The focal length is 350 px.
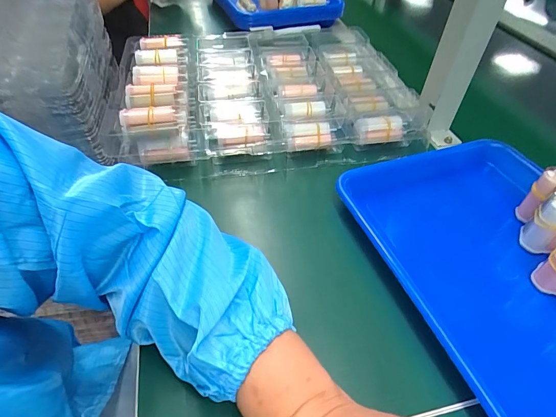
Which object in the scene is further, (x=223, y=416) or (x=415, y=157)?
(x=415, y=157)

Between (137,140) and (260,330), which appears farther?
(137,140)

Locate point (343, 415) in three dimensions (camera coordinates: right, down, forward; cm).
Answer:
(3.8, 12.2, 20.9)

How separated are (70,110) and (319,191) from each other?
0.378 m

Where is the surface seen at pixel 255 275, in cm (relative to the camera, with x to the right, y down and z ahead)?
(-1.7, 5.2, 27.4)

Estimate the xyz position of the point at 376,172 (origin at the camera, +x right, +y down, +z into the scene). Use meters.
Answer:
(0.119, -0.043, 0.426)

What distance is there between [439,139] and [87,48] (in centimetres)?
56.0

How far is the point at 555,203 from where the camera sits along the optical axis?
1.121ft

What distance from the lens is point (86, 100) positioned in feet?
1.732

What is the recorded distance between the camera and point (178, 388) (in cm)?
27.8

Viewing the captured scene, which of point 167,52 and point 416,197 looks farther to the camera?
point 167,52

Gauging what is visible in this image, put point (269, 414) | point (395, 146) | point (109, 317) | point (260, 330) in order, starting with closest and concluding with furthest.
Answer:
point (269, 414), point (260, 330), point (395, 146), point (109, 317)

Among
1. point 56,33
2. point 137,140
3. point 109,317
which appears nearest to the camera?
point 137,140

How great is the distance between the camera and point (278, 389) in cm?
22.3

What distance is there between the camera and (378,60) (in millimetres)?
555

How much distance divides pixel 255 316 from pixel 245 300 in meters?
0.015

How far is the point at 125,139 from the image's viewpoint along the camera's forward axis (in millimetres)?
422

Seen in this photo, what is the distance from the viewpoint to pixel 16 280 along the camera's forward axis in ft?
0.662

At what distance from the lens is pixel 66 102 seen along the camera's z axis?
19.57 inches

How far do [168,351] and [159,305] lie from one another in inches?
1.67

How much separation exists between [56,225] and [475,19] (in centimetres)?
47.8

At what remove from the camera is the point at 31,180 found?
207 millimetres

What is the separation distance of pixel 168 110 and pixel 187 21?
0.658 meters
